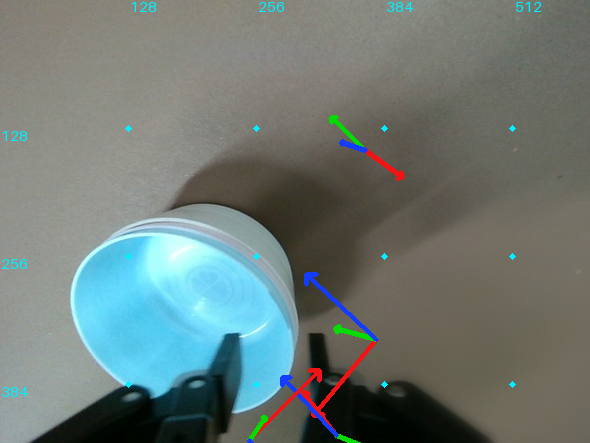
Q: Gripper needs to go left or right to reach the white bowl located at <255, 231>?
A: left
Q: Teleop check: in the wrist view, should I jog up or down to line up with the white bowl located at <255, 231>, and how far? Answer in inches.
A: 2.0 inches up
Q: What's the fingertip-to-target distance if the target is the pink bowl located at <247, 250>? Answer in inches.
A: 1.9 inches
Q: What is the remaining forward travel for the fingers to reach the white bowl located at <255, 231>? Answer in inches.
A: 1.7 inches
